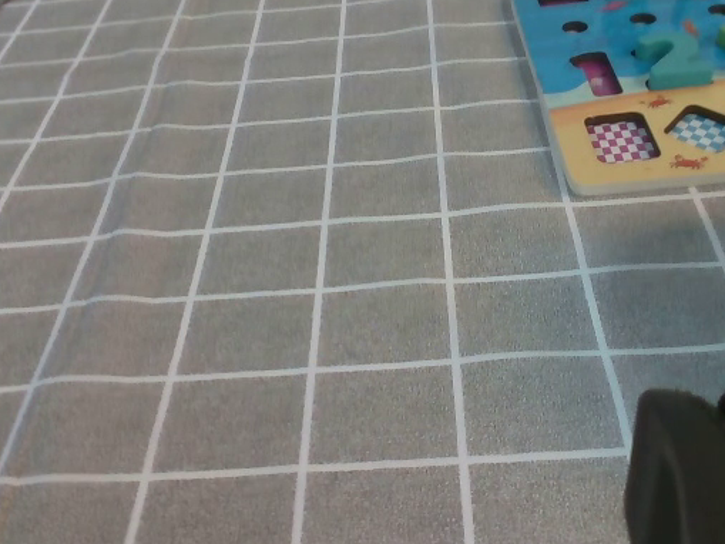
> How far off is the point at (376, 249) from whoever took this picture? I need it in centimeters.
32.7 cm
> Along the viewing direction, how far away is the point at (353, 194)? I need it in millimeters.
355 mm
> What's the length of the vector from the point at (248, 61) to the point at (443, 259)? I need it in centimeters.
19.2 cm
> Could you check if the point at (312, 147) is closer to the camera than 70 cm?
yes
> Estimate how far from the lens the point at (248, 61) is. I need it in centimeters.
45.2 cm
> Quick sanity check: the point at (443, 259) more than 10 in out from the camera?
yes
